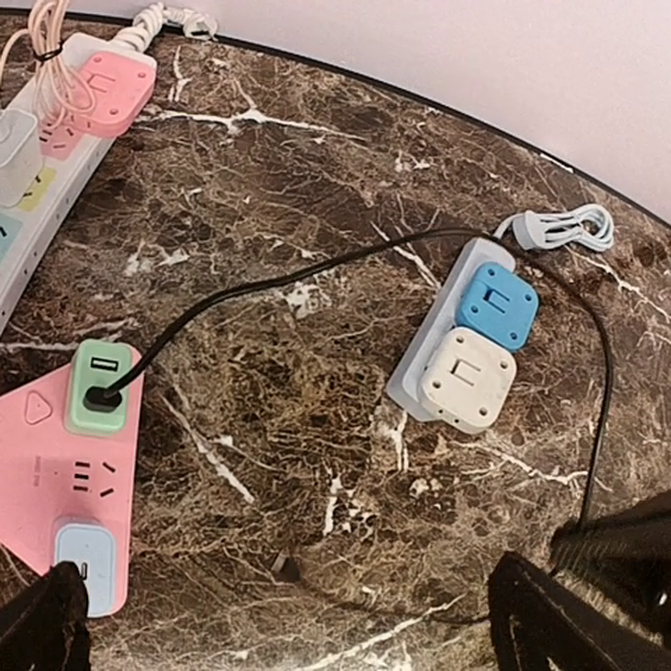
### Would moving the gripper left in the camera's view bring it closer to the blue plug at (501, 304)?
no

### If the centre marker had to be moved to sit on the blue plug, should the marker go left or right?
right

